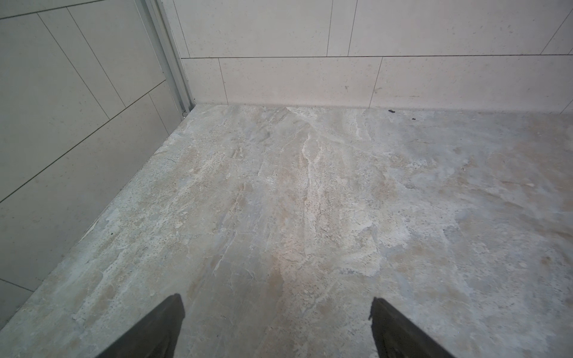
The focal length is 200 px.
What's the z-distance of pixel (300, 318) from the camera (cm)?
16.0
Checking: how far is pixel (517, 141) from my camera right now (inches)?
11.5
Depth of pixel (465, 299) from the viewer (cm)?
16.3
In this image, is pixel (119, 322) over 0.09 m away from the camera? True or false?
True
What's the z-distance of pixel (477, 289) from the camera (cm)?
16.7
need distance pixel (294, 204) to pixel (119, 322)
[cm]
18.4
